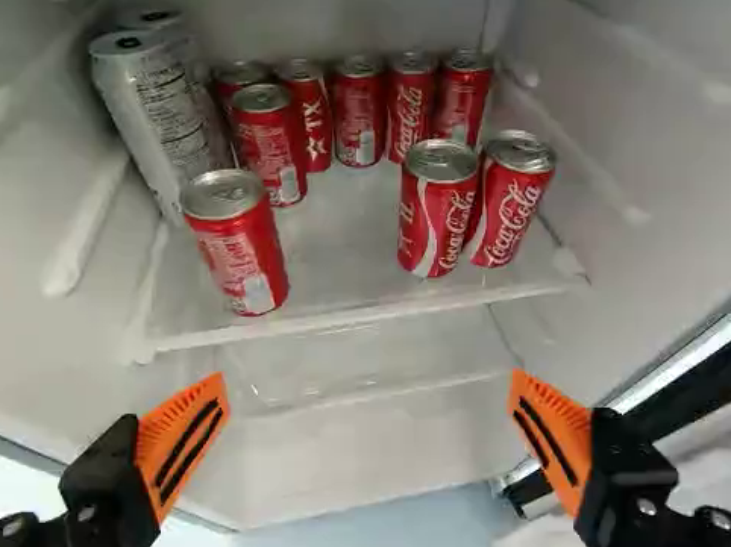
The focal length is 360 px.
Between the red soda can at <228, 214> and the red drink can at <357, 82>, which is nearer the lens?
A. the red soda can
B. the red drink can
A.
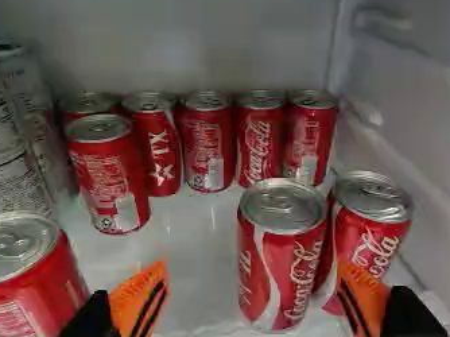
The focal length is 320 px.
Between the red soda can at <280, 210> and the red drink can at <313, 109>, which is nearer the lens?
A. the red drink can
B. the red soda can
B.
